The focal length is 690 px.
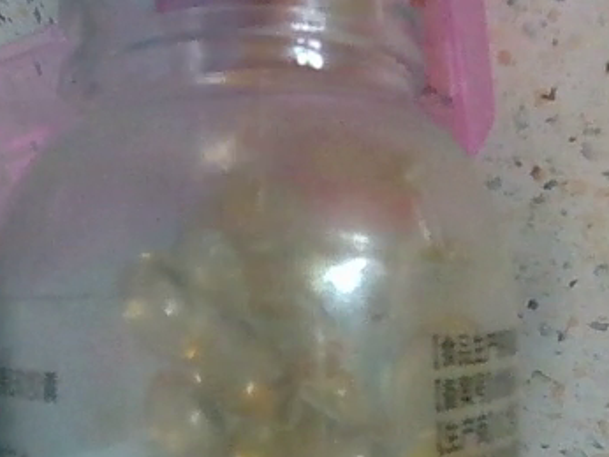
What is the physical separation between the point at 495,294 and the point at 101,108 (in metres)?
0.04

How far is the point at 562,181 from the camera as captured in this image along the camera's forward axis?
0.10 meters

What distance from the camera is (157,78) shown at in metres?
0.06

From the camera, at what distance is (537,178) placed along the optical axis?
0.10 metres

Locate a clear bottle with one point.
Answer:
(245, 46)

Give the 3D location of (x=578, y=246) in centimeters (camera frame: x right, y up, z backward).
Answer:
(3.9, -0.3, -10.2)

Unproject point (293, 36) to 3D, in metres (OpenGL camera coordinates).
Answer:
(-0.001, 0.017, -0.062)

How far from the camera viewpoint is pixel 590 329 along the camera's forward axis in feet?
0.35

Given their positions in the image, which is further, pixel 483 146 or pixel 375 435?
pixel 483 146

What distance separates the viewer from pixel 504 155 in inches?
3.91

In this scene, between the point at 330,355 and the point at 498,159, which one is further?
the point at 498,159

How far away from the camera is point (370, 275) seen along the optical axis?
2.09 inches

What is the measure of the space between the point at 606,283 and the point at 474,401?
5.5 cm

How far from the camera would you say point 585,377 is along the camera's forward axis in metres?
0.11

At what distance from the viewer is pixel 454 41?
0.09 meters

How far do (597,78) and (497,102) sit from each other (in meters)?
0.01

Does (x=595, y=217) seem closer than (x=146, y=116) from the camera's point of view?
No
